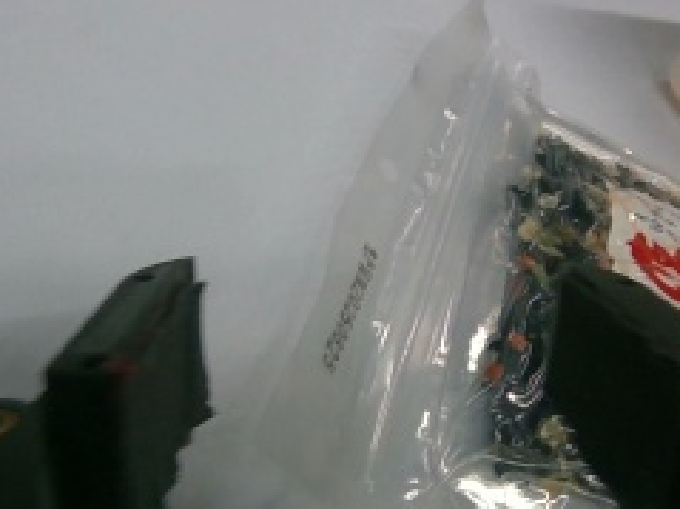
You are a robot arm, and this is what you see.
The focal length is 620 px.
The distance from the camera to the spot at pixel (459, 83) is 24 cm.
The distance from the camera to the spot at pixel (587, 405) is 9 cm.
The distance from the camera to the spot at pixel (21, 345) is 11 cm.
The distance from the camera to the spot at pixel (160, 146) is 15 cm.
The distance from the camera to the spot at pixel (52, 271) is 12 cm.
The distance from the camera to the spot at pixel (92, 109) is 15 cm.
